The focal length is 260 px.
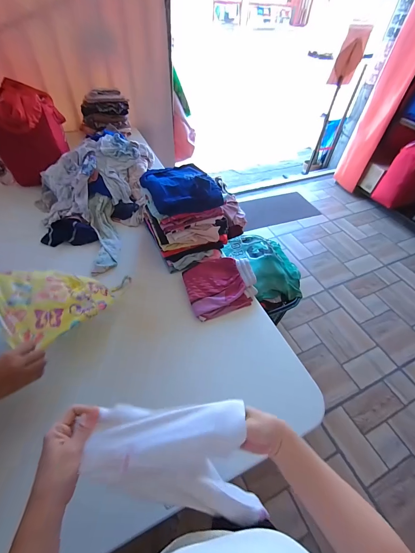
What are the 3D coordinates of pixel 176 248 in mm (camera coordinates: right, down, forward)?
(-98, -89, 815)

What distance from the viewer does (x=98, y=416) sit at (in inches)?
13.48

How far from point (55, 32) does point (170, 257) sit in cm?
132.4

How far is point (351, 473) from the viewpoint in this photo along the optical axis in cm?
112.9

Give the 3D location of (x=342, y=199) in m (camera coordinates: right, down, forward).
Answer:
(1.341, -0.760, 2.558)

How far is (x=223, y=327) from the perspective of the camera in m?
0.741

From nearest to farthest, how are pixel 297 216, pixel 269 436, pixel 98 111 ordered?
pixel 269 436
pixel 98 111
pixel 297 216

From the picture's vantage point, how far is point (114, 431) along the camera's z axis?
13.28 inches

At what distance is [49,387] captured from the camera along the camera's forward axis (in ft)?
1.849

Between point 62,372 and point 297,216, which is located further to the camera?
point 297,216

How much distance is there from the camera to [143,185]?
79.5 centimetres

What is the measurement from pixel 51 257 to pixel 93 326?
36.8cm

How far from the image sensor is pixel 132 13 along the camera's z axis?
1.258 metres

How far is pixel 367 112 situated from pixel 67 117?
236.0 centimetres

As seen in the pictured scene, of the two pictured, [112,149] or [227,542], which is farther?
[112,149]

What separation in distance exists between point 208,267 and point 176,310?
0.165 metres

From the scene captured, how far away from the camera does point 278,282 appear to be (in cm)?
114.8

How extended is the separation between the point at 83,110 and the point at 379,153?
2.349 metres

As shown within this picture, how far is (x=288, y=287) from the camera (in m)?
1.184

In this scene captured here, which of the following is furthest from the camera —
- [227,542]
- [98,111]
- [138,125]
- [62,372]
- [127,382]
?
[138,125]

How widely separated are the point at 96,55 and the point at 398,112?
2.203m

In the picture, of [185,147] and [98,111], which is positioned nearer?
[98,111]

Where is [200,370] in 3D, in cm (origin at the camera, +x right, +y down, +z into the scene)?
(-1.8, 25.8, 70.4)
